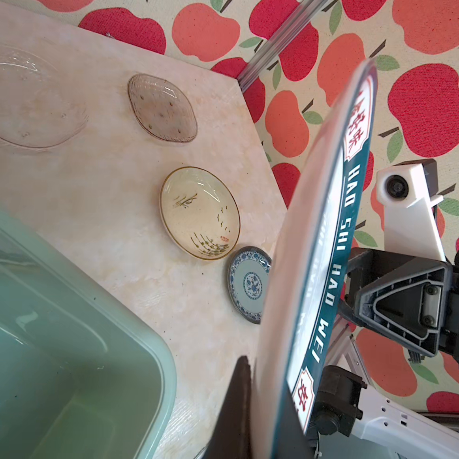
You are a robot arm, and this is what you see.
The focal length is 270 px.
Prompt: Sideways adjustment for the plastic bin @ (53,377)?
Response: 23.3cm to the left.

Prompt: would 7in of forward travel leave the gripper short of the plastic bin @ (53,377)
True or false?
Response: False.

